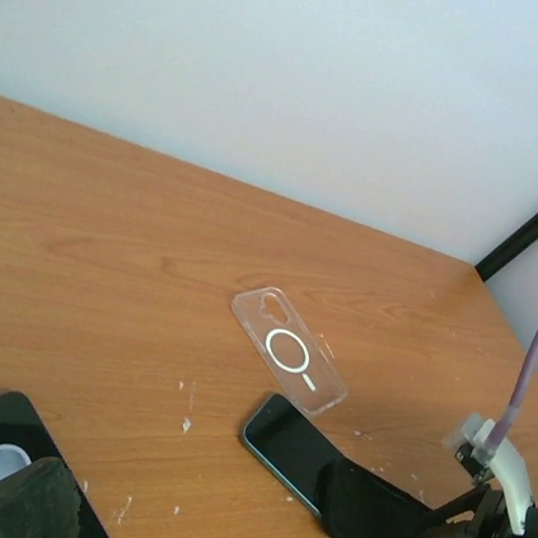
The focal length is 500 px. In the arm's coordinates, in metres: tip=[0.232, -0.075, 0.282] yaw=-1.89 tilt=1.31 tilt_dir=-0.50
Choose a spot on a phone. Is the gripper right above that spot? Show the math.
Phone: pixel (279, 435)
Going straight down, the gripper lands: below the image
Offset right in the image: about 0.147 m
Offset up in the image: about 0.205 m
Image right, in the arm's axes = (cos(yaw), sin(yaw)) = (cos(-1.89), sin(-1.89)) = (-0.314, -0.949)
Image up, in the arm's axes = (-sin(yaw), cos(yaw)) = (0.949, -0.314)
Move = offset right * image right + offset up * image up = 0.147 * (-0.314, -0.949) + 0.205 * (0.949, -0.314) = (0.148, -0.204) m
Goal = tip + move = (0.232, -0.075) + (0.148, -0.204) = (0.380, -0.279) m
Distance to move = sqrt(0.148^2 + (-0.204)^2) = 0.252 m
Lined up (within 0.02 m)? 0.252 >= 0.02, so no
